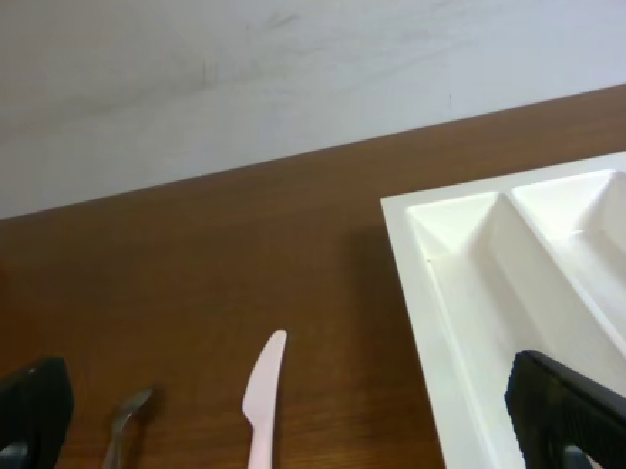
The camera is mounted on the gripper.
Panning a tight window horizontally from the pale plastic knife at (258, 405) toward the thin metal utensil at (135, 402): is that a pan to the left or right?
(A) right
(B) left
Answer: B
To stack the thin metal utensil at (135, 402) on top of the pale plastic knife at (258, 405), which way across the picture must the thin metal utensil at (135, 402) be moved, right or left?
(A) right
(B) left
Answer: A
